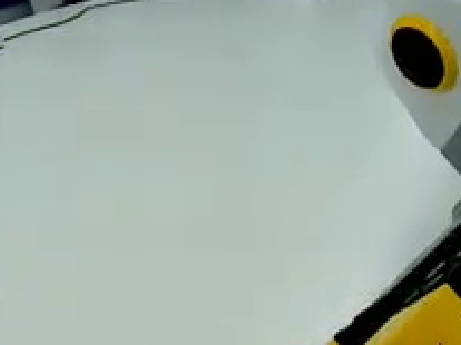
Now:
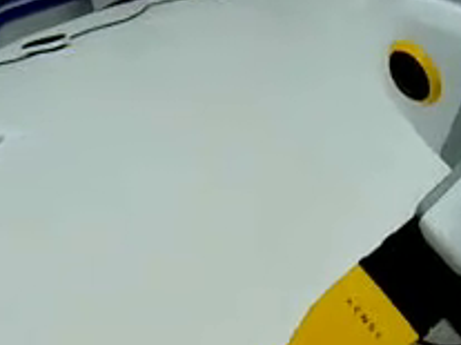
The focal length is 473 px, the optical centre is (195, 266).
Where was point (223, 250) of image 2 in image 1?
[180, 264]
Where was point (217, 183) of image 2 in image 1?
[167, 189]
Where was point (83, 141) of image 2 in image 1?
[18, 144]
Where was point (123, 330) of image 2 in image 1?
out of view
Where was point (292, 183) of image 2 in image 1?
[252, 188]
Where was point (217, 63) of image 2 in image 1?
[160, 64]
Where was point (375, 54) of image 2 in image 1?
[326, 57]
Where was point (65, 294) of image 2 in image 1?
out of view
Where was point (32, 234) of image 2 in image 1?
out of view
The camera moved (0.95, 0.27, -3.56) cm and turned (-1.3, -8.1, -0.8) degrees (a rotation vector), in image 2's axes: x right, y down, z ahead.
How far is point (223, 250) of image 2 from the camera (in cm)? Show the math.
Same point in image 1: (180, 264)
Lens distortion: small
Without the rotation = (180, 264) rotated by (1.3, 8.1, 0.8) degrees = (247, 253)
Parallax in x = 247 − 223 = 24 px
Pixels from centre = 247 − 195 = 52 px
Depth = (focal length × move right − pixels from centre × move ahead) ÷ parallax = (473 × 0.95 − 52 × (-3.56)) ÷ 24 = (449.35 − (-185.12)) ÷ 24 = 634.47 ÷ 24 = 26.4 cm
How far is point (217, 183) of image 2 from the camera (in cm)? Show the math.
Same point in image 1: (167, 189)
Lens distortion: small
Without the rotation = (167, 189) rotated by (1.3, 8.1, 0.8) degrees = (235, 178)
Parallax in x = 235 − 217 = 18 px
Pixels from centre = 235 − 195 = 40 px
Depth = (focal length × move right − pixels from centre × move ahead) ÷ parallax = (473 × 0.95 − 40 × (-3.56)) ÷ 18 = (449.35 − (-142.4)) ÷ 18 = 591.75 ÷ 18 = 32.9 cm
